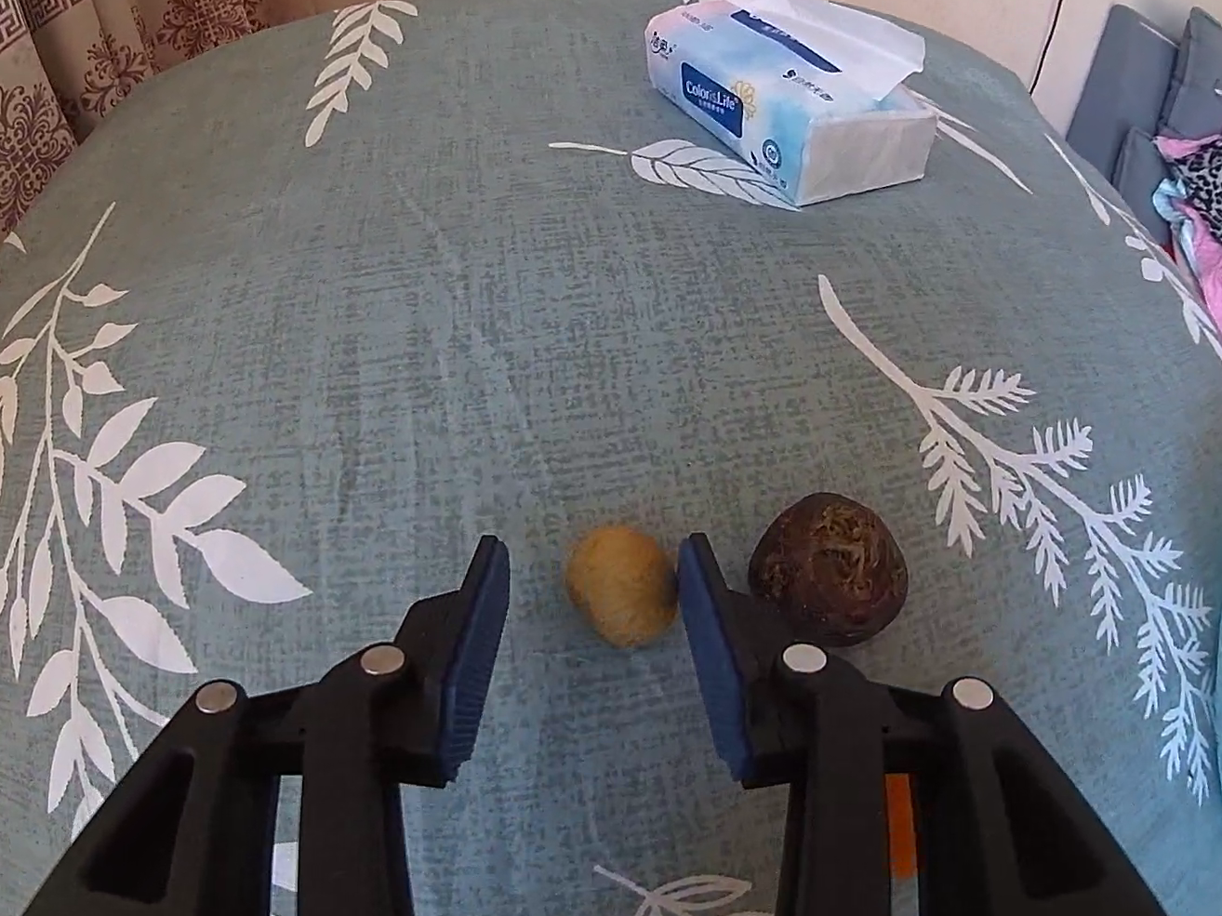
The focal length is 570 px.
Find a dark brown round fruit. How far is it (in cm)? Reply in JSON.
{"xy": [828, 567], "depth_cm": 11.9}
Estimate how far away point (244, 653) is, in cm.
12.2
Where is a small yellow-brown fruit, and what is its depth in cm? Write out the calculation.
Position in the image: (621, 598)
Opposite edges: (583, 615), (668, 551)
Apparent size = √((668 - 583)² + (615 - 551)²) = 106 px
Real size ≈ 2.4 cm
Distance = focal length · real size / apparent size = 570 · 2.4 / 106 = 12.9 cm
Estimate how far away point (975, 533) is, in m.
0.14
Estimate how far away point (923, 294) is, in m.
0.19
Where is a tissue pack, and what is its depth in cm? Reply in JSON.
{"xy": [790, 99], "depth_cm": 19.0}
